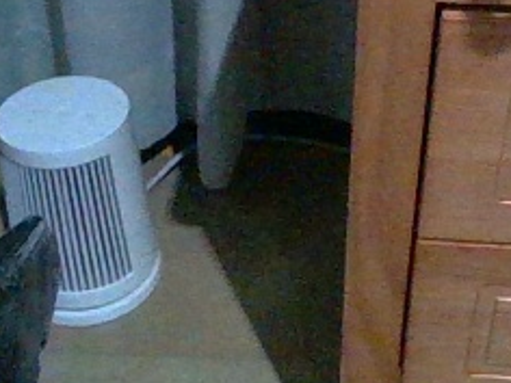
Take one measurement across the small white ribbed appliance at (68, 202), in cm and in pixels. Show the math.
Actual span ~ 11.8 cm
Edge pixels: (8, 215), (146, 186)
Span in the image = sqrt((146 - 8)**2 + (215 - 186)**2) = 141 px
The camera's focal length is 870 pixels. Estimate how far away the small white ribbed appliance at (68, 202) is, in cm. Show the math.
Depth = focal length * actual span / span in the image = 870 * 11.8 / 141 = 72.8 cm
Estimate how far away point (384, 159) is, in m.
0.45
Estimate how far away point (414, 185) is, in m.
0.46
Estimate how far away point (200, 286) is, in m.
0.80
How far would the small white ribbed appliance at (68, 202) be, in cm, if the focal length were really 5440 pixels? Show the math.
Depth = focal length * actual span / span in the image = 5440 * 11.8 / 141 = 455.3 cm
